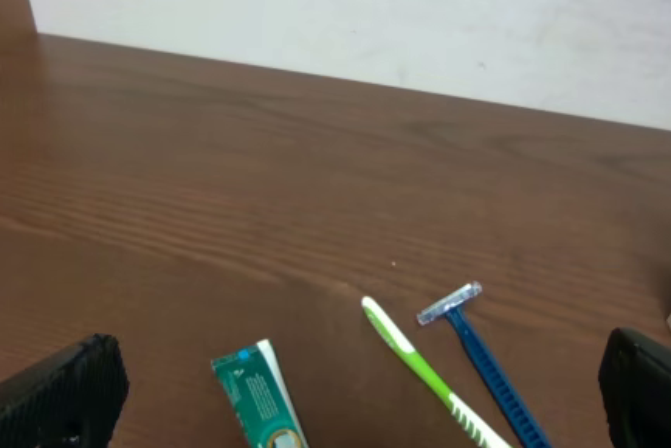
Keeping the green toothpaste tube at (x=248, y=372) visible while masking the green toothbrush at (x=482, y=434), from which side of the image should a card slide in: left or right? Right.
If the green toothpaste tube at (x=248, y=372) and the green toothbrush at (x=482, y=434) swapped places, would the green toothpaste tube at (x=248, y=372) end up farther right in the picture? Yes.
